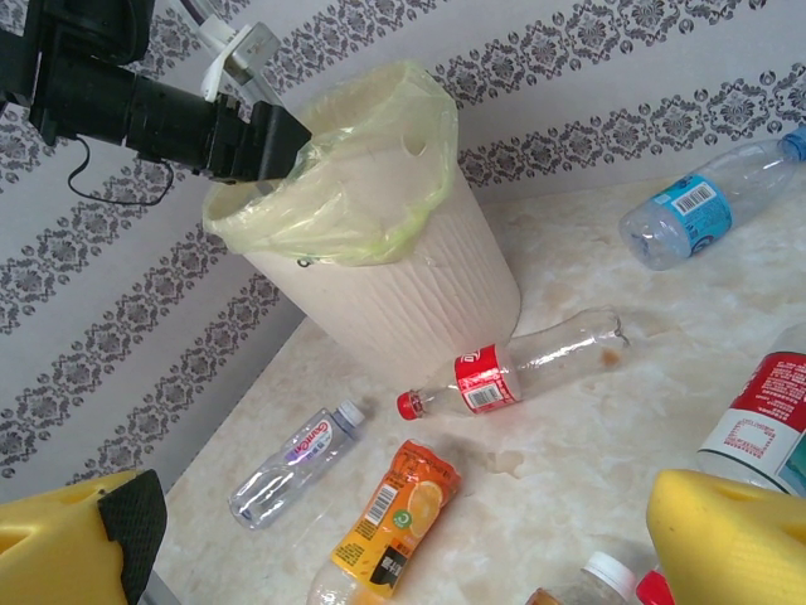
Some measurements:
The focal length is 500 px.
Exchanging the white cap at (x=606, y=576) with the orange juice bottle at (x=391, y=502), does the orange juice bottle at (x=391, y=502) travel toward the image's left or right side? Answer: Right
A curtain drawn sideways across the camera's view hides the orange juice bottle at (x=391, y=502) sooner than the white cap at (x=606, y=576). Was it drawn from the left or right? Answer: Left
